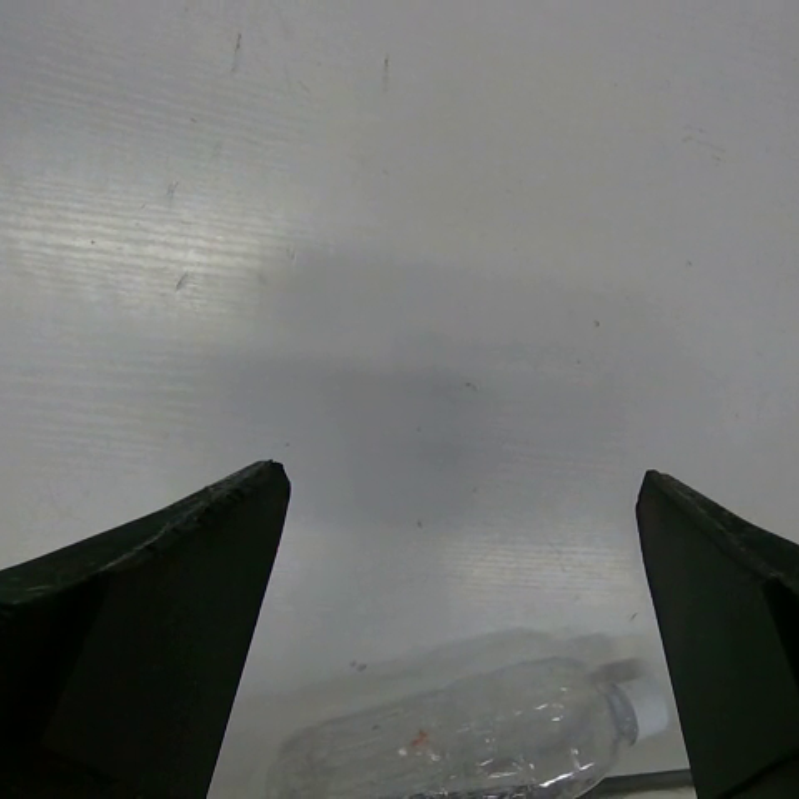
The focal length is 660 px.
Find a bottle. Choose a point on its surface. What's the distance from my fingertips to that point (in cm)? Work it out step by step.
Where the fingertips would meet: pixel (459, 479), depth: about 14.9 cm
Bottle: pixel (528, 731), depth: about 38.2 cm
Ahead = object depth - fingertip depth = 38.2 - 14.9 = 23.3 cm
Right of the fingertips: about 3.1 cm
Down from the fingertips: about 17.5 cm
Distance = sqrt(ahead^2 + right^2 + down^2) = sqrt(23.3^2 + 3.1^2 + 17.5^2) = 29.3 cm
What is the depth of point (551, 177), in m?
0.327
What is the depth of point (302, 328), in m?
0.305
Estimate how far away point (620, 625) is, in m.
0.388
